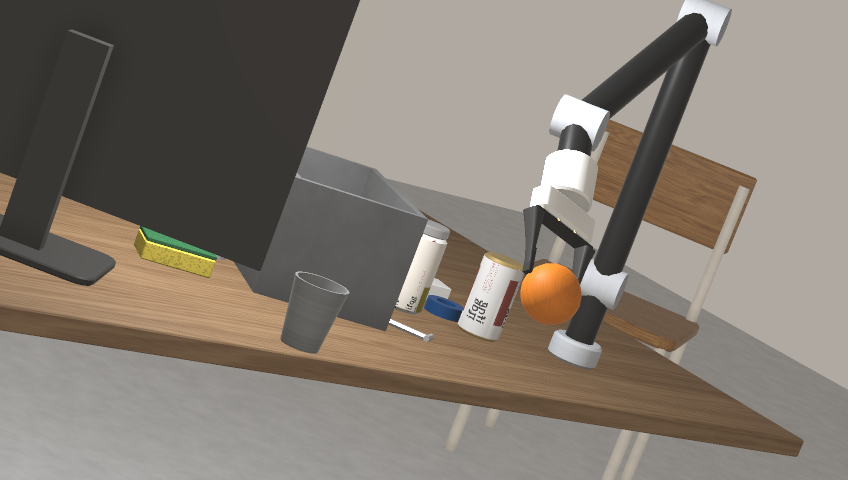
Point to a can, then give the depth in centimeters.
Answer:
[491, 297], 297.7 centimeters

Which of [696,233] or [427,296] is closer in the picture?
[427,296]

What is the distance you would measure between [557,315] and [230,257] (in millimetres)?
432

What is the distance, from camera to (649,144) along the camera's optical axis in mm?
2998

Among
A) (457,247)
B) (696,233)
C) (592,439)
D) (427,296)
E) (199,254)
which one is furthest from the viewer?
(592,439)

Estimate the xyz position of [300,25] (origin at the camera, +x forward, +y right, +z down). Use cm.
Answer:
(245.5, -15.1, -26.2)

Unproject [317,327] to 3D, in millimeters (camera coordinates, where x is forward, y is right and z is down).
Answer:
(2521, -134, 110)

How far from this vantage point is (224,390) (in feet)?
15.13

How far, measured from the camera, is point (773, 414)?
674.5cm

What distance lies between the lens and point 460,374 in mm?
2725

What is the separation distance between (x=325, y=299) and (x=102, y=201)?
0.30 m

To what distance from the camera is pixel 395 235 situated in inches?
109.27

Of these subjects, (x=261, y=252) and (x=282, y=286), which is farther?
(x=282, y=286)

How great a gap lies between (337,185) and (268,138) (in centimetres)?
56.5

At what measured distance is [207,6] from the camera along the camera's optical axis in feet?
8.06

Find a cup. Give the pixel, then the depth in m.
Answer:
[311, 311], 2.512 m

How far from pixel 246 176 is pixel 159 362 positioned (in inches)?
87.26

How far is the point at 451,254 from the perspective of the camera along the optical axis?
3601 millimetres

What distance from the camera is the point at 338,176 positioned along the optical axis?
303.5 centimetres
